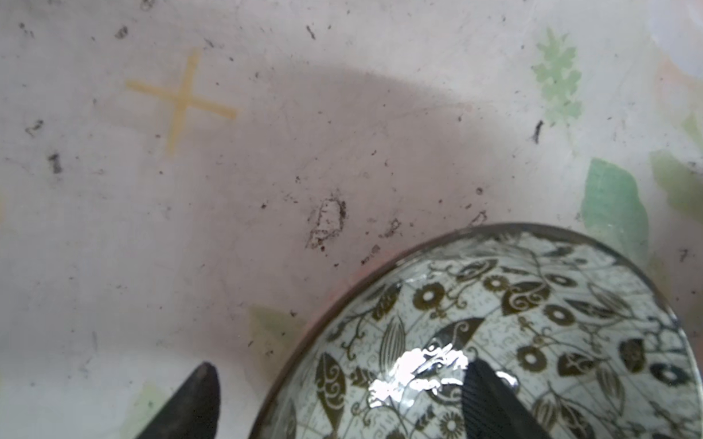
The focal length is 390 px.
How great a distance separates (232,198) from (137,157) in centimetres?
3.1

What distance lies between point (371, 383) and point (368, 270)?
34 mm

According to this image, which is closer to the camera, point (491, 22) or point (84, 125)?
point (84, 125)

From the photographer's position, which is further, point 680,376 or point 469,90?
point 469,90

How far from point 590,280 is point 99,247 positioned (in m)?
0.139

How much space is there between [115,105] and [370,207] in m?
0.087

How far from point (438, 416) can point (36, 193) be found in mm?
144

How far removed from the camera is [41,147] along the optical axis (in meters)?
0.110

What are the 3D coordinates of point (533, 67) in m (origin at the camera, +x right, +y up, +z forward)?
(0.071, 0.056, 0.146)

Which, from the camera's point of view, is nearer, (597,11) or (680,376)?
(680,376)

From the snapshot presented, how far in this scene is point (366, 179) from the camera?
0.445 feet

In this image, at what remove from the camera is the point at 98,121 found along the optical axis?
0.113 meters

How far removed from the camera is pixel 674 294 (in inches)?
7.00

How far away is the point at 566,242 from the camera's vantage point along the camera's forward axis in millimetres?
91

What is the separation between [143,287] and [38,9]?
8.3cm

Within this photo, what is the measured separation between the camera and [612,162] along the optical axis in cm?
16.1

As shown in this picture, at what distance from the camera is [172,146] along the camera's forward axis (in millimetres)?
119

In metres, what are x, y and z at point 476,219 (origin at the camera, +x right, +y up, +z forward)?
(0.047, 0.001, 0.148)

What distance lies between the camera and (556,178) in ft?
0.509

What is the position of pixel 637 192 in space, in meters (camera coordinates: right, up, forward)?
(0.121, 0.012, 0.166)

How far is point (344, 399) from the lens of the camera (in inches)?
5.13
